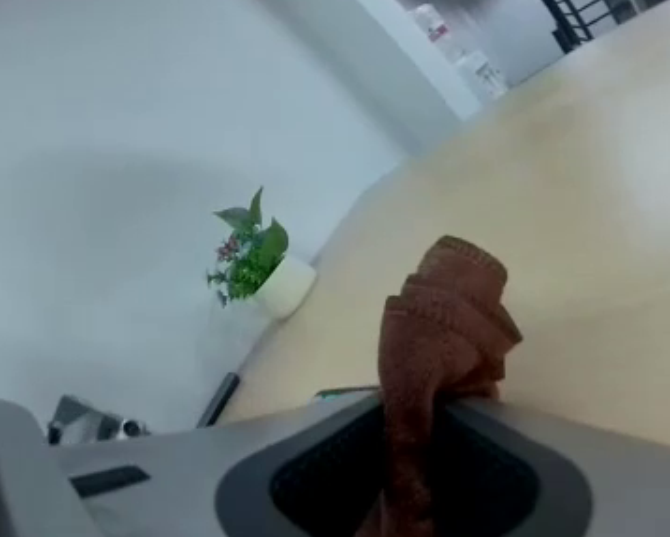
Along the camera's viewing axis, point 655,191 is 9.6 centimetres out.
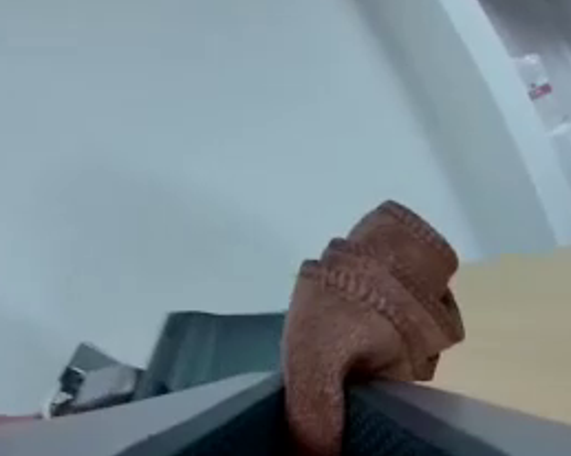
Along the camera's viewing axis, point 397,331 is 9.8 centimetres out.
